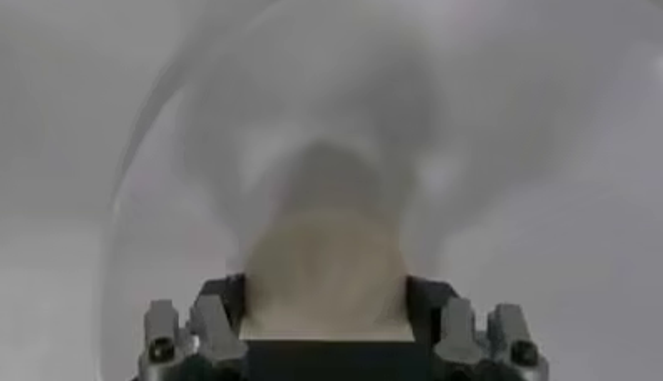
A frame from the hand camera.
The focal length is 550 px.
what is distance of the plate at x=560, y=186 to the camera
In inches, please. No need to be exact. 10
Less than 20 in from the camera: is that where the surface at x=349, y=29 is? Yes.
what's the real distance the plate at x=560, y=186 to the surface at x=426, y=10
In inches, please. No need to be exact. 4
